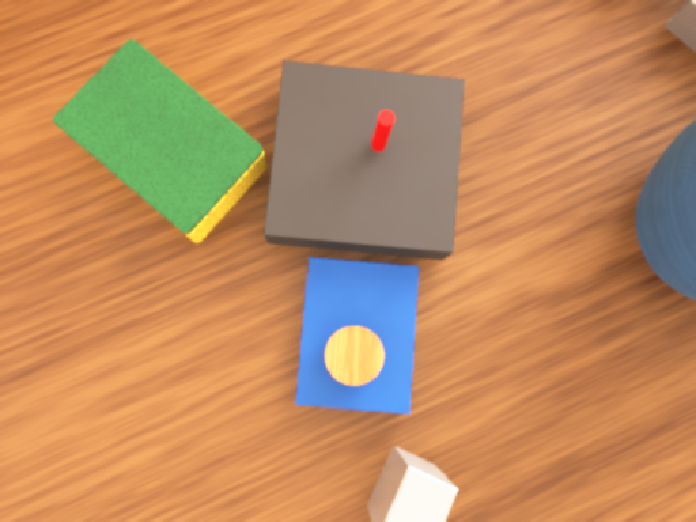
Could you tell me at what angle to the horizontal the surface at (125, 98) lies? 0°
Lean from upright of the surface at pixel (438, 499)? 90°
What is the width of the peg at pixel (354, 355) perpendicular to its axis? 1.3 in
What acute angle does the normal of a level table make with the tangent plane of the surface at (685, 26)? 0°
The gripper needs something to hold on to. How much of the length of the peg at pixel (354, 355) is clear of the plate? 0.6 in
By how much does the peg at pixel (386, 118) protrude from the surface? 1.7 in
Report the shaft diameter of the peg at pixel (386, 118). 0.3 in
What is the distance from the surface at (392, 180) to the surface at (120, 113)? 6.4 in
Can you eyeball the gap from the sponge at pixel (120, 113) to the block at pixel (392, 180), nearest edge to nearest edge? 0.2 in
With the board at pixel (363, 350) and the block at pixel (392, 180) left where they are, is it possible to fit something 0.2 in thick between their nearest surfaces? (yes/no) yes
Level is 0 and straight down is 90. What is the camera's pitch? 82°
